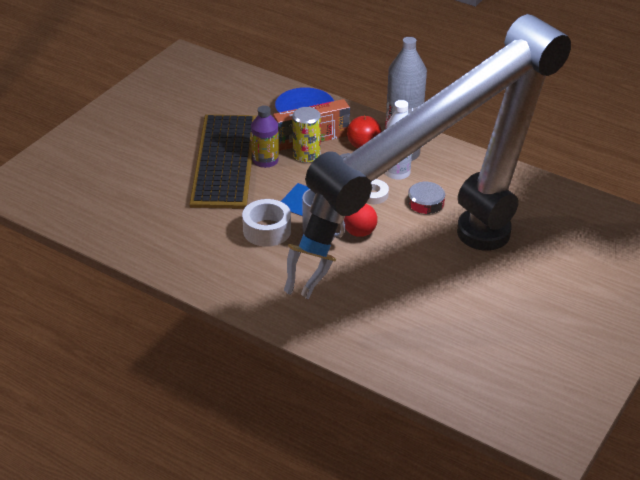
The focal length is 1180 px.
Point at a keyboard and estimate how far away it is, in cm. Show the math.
Position in the image: (223, 163)
Edges: (197, 158), (251, 164)
Span in pixels = sqrt((251 - 197)^2 + (164 - 158)^2) = 54 px
Real span ≈ 12.9 cm
Depth = focal length * real span / span in pixels = 1180 * 12.9 / 54 = 281.9 cm
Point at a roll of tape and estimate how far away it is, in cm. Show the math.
Position in the image: (266, 231)
Edges: (243, 223), (290, 223)
Span in pixels = 290 - 243 = 47 px
Real span ≈ 10.3 cm
Depth = focal length * real span / span in pixels = 1180 * 10.3 / 47 = 258.6 cm
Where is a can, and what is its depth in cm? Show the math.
Position in the image: (426, 197)
Edges: (408, 198), (444, 198)
Span in pixels = 444 - 408 = 36 px
Real span ≈ 8.2 cm
Depth = focal length * real span / span in pixels = 1180 * 8.2 / 36 = 268.8 cm
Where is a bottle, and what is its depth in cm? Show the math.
Position in the image: (264, 139)
Edges: (251, 137), (277, 136)
Span in pixels = sqrt((277 - 251)^2 + (137 - 136)^2) = 26 px
Real span ≈ 6.1 cm
Depth = focal length * real span / span in pixels = 1180 * 6.1 / 26 = 276.8 cm
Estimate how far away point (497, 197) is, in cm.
250.5
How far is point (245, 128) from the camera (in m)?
2.898
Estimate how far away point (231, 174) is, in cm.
275.7
